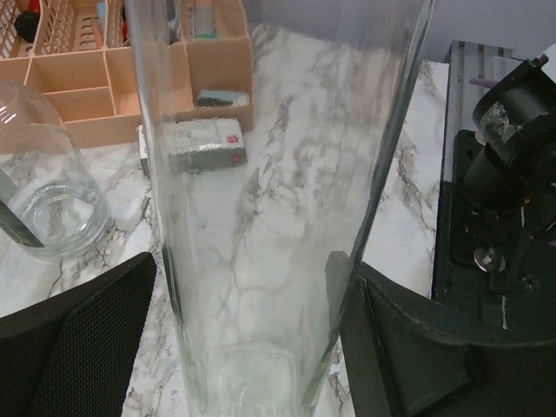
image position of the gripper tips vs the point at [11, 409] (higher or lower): Higher.
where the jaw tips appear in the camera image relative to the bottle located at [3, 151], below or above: Below.
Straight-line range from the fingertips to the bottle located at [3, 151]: 23 cm.
